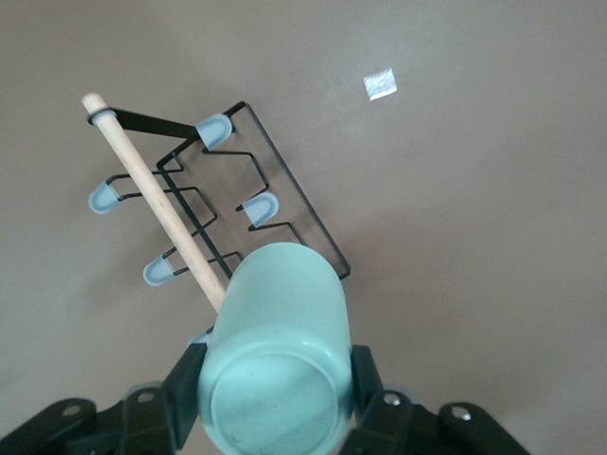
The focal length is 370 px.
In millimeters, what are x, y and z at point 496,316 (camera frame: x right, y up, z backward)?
(214, -98, -409)

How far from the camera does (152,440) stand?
8.9 cm

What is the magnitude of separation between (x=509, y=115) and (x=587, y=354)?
0.277 metres

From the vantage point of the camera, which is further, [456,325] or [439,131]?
[456,325]

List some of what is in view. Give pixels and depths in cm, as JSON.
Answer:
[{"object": "cup", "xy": [275, 360], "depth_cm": 12.3}]

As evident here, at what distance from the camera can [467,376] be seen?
0.427m

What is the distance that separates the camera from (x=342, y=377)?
0.125 meters

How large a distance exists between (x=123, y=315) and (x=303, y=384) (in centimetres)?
43.9

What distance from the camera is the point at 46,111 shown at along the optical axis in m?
0.449

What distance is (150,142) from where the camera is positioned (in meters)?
0.436

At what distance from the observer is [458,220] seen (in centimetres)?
39.7

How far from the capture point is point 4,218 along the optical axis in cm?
48.7

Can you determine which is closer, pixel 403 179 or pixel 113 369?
pixel 403 179

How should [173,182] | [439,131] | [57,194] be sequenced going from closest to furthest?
[439,131] < [173,182] < [57,194]

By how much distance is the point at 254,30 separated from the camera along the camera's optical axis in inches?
15.51

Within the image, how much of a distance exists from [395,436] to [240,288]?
9.5 cm

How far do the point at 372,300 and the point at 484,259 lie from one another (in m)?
0.131

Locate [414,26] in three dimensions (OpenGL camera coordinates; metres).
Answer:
(0.111, 0.206, -0.369)
